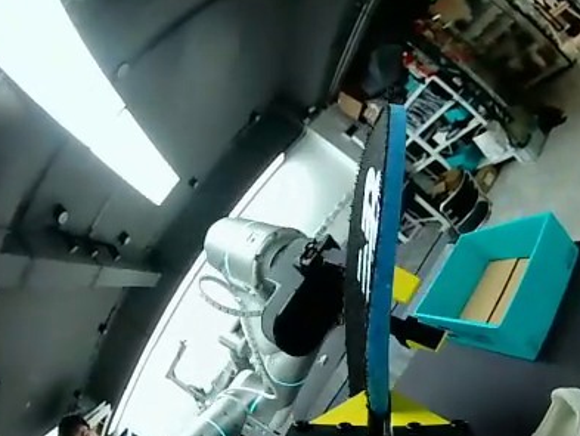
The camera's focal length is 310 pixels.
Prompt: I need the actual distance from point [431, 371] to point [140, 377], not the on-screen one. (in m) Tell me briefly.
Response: roughly 5.38 metres

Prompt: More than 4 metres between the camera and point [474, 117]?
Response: no

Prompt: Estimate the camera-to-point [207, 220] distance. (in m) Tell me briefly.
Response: It's 5.08 metres away.

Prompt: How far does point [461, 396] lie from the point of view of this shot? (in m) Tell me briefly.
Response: Roughly 0.55 metres.

